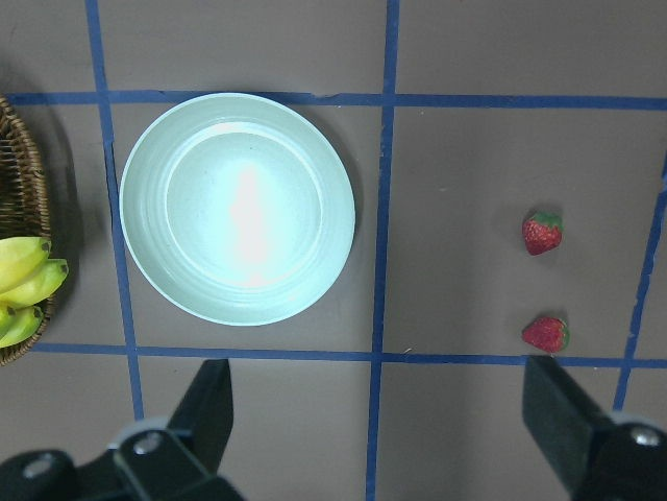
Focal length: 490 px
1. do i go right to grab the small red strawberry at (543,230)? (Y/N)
Y
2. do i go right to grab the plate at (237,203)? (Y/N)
N
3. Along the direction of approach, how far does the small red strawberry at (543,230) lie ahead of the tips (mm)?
256 mm
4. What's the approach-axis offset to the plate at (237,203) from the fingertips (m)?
0.272 m
